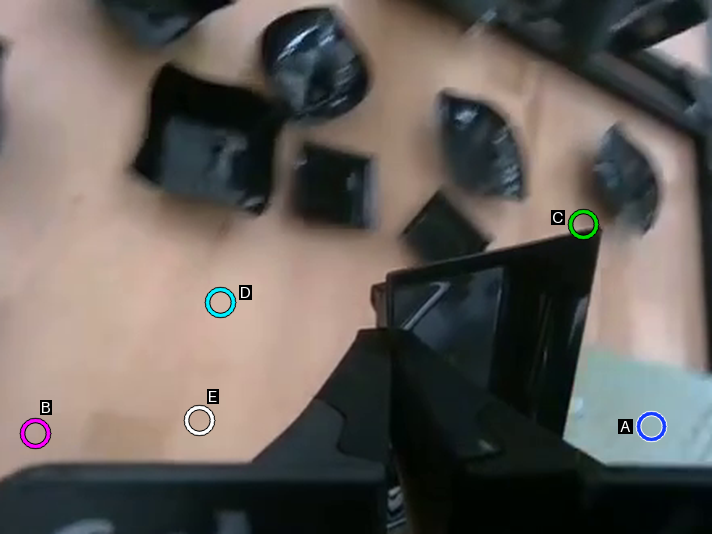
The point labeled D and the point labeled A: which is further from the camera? point labeled D
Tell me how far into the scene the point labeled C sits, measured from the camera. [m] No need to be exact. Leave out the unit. 0.51
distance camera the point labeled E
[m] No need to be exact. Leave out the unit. 0.31
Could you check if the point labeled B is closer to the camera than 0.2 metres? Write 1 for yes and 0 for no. 0
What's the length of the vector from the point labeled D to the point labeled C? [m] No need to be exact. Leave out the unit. 0.35
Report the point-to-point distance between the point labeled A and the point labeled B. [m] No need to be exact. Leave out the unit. 0.31
